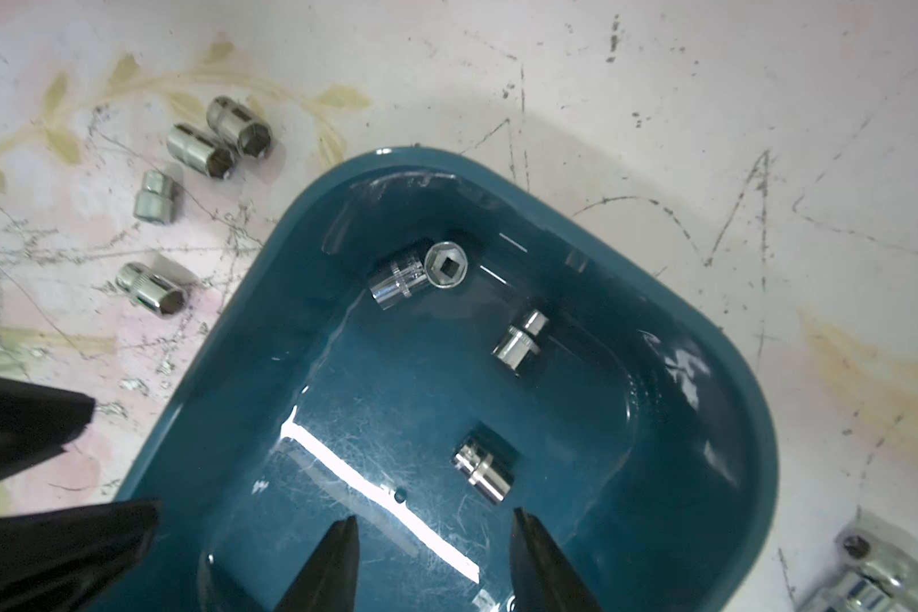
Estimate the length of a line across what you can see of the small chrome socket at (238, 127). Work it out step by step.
Actual span ≈ 1.9 cm
Edge pixels: (225, 143), (252, 111)
Span in the image = sqrt((252 - 225)^2 + (143 - 111)^2) = 42 px
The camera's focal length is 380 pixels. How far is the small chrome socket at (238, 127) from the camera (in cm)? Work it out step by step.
Distance from the camera = focal length * actual span / span in the image = 380 * 1.9 / 42 = 17.2 cm
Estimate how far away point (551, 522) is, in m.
0.17
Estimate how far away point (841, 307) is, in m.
0.16
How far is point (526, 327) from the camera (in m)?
0.17
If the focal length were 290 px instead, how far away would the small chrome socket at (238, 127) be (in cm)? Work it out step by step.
Distance from the camera = focal length * actual span / span in the image = 290 * 1.9 / 42 = 13.1 cm
